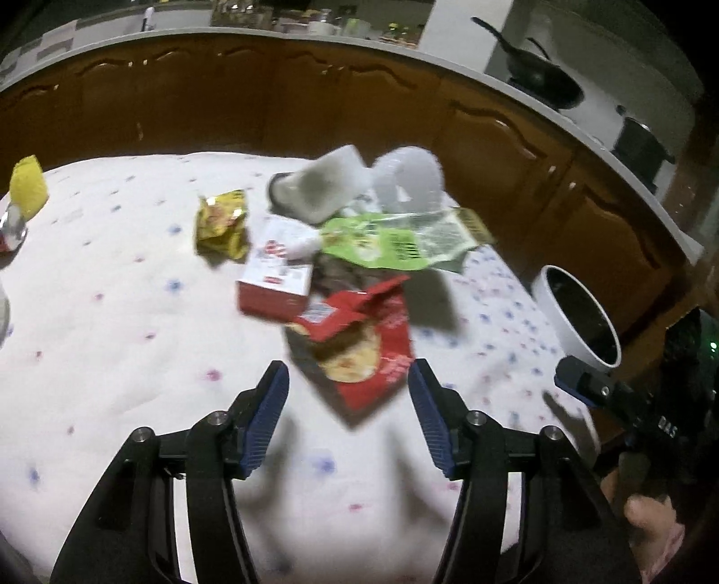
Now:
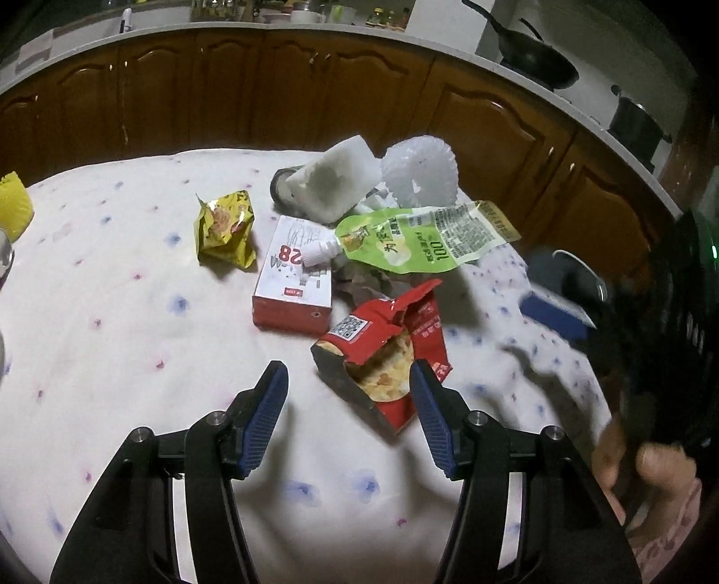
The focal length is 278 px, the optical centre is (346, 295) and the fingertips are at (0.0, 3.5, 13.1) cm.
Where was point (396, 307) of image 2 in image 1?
[361, 297]
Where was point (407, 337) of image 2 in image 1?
[373, 327]
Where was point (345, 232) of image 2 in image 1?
[326, 230]
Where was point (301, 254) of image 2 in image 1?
[286, 249]
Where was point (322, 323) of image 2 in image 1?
[297, 310]
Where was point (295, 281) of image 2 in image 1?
[276, 271]
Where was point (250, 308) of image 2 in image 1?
[235, 292]
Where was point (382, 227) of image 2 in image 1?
[361, 228]
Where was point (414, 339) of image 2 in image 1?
[381, 330]
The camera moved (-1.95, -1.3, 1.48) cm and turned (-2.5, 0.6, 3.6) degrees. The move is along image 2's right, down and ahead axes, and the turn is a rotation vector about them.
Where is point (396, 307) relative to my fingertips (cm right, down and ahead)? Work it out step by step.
In image 1: (361, 297)
Lens distortion: small
Without the rotation = (361, 297) rotated by (2.5, -0.6, -3.6) degrees = (358, 284)
Shift in x = 358 - 396 = -38 px
Pixels from centre = 358 - 346 = 12 px
Depth = (focal length * move right - pixels from centre * move ahead) / shift = (278 * (-1.95) - 12 * 1.48) / (-38) = (-542.1 - 17.76) / (-38) = -559.86 / (-38) = 14.7 cm
Right of the camera = (x - centre x) * depth / focal length = (396 - 346) * 14.7 / 278 = 2.6 cm
Down from the camera = (y - centre y) * depth / focal length = (307 - 295) * 14.7 / 278 = 0.6 cm
Offset = (right, down, depth) - fingertips = (2.6, 0.6, 14.7) - (0.0, 3.5, 13.1) = (2.6, -2.9, 1.6) cm
Between the fingers? no
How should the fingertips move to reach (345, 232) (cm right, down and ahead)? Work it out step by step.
In image 1: (326, 230)
Lens distortion: small
Without the rotation = (326, 230) rotated by (2.5, -0.6, -3.6) degrees = (318, 219)
Shift in x = 318 - 345 = -27 px
Pixels from centre = 318 - 346 = -28 px
Depth = (focal length * move right - pixels from centre * move ahead) / shift = (278 * (-1.95) - (-28) * 1.48) / (-27) = (-542.1 - (-41.44)) / (-27) = -500.66 / (-27) = 18.5 cm
Right of the camera = (x - centre x) * depth / focal length = (345 - 346) * 18.5 / 278 = -0.1 cm
Down from the camera = (y - centre y) * depth / focal length = (232 - 295) * 18.5 / 278 = -4.2 cm
Offset = (right, down, depth) - fingertips = (-0.1, -4.2, 18.5) - (0.0, 3.5, 13.1) = (-0.1, -7.7, 5.4) cm
Between the fingers? no
